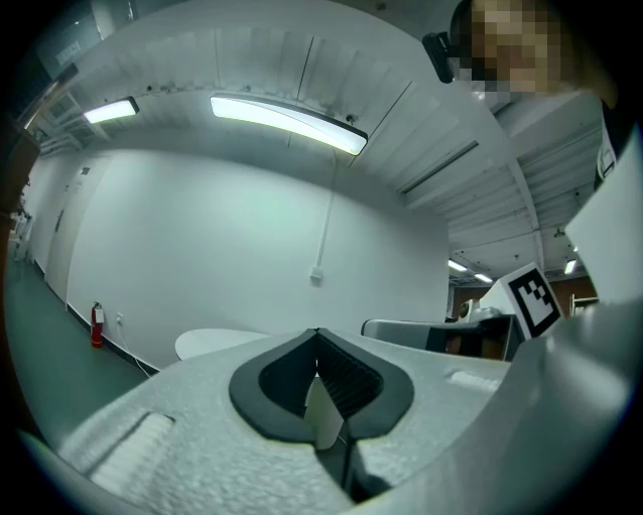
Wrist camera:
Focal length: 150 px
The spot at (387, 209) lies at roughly 1.628 m from the camera.
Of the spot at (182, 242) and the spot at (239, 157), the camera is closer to the spot at (182, 242).
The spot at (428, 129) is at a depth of 0.882 m.
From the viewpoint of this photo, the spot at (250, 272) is 1.140 m away.
